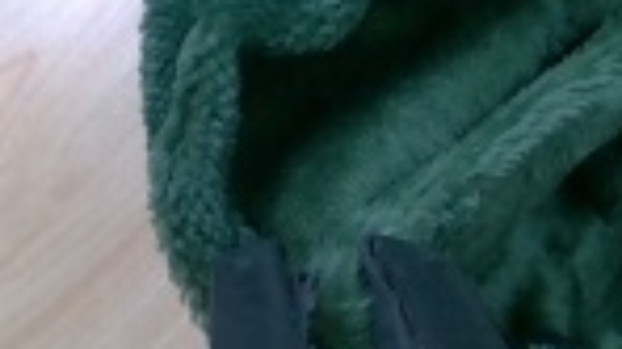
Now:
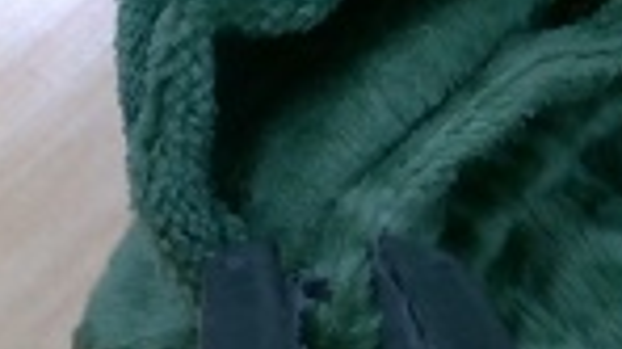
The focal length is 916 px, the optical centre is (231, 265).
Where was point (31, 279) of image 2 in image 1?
out of view
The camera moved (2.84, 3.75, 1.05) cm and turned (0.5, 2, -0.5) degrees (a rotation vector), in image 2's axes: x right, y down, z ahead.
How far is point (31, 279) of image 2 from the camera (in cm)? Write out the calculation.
Same point in image 1: out of view, so can't triangulate
Depth by eye ≈ 19.5 cm
